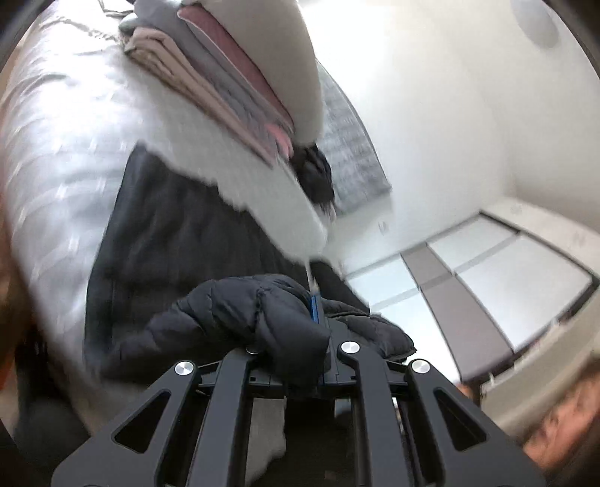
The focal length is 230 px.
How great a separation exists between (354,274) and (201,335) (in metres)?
2.460

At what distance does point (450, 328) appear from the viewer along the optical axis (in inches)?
40.95

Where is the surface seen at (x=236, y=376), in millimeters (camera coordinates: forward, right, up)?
(65, -19, -42)

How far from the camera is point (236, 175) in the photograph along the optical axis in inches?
24.62

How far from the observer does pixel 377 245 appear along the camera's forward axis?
228.6 cm

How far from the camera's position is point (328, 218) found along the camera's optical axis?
6.019 ft

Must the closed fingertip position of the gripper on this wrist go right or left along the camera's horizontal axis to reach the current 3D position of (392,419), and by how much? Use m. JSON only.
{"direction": "right", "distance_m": 0.025}

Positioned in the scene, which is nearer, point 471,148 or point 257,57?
point 257,57

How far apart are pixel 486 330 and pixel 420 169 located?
153.8 centimetres

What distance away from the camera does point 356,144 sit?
5.984 ft

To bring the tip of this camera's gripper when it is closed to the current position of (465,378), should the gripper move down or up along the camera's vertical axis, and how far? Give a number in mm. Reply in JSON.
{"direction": "down", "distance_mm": 564}

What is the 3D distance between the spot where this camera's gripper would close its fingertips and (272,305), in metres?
0.050

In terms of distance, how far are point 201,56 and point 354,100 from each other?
1.650m

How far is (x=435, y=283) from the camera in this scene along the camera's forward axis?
4.839ft

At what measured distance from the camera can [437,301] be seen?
4.306 ft

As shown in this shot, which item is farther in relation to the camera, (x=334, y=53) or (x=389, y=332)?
(x=334, y=53)

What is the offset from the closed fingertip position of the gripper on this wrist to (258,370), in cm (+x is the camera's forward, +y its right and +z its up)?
(-5.5, -1.3, -1.1)

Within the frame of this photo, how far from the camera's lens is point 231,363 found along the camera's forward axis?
7.2 centimetres

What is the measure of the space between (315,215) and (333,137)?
2.790 ft

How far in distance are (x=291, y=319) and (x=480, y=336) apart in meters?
1.272

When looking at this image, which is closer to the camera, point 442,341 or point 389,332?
point 389,332

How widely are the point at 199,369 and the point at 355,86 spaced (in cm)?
218.4

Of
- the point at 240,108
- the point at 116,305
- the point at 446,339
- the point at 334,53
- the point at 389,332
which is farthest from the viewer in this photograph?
the point at 334,53

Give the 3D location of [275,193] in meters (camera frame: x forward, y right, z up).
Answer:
(0.869, -0.078, 0.189)

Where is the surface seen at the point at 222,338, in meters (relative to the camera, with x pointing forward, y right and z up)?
(0.088, -0.031, -0.039)

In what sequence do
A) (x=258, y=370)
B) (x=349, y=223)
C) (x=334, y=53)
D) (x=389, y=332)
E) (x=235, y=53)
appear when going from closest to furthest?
1. (x=258, y=370)
2. (x=389, y=332)
3. (x=235, y=53)
4. (x=334, y=53)
5. (x=349, y=223)

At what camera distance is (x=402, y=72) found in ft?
4.897
